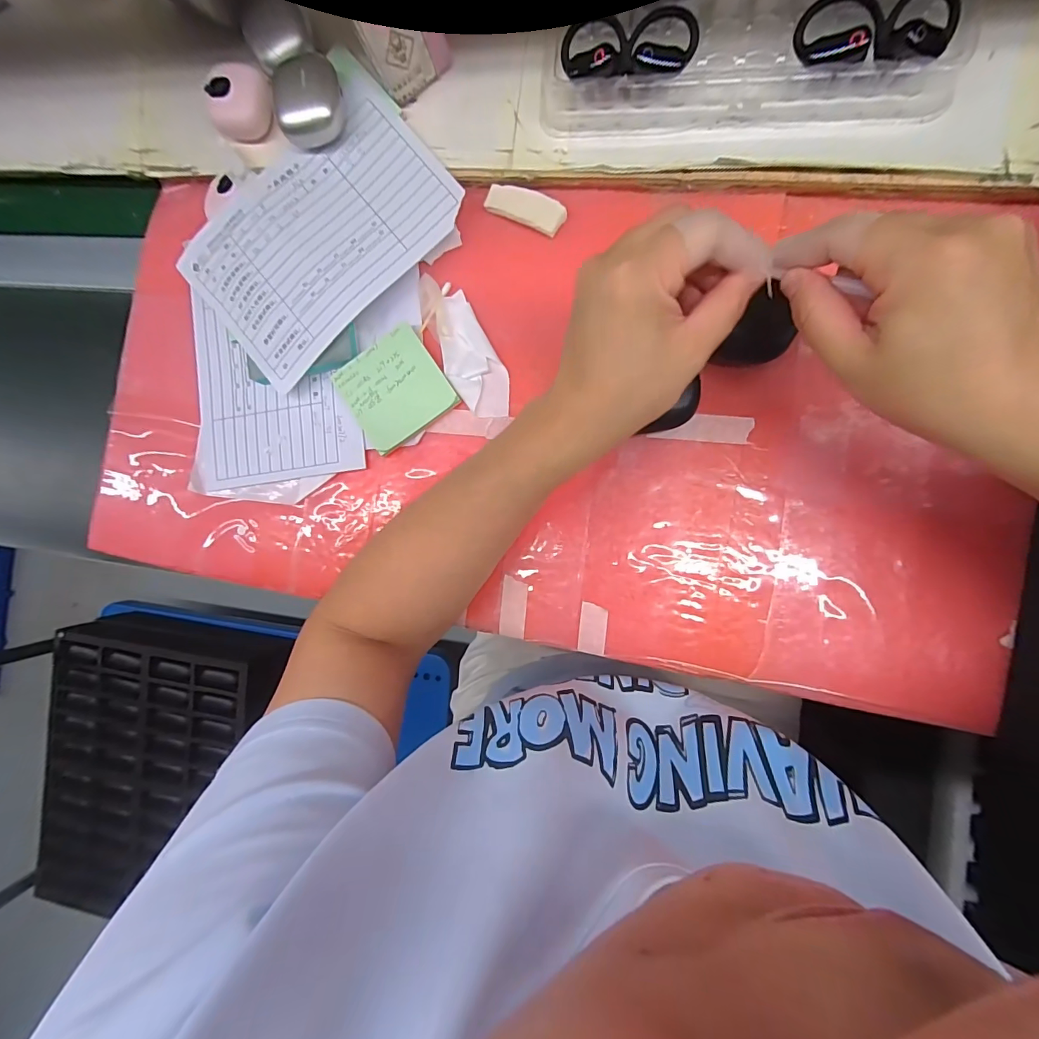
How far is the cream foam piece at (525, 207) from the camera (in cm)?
33.5
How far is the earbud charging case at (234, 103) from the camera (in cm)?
34.8
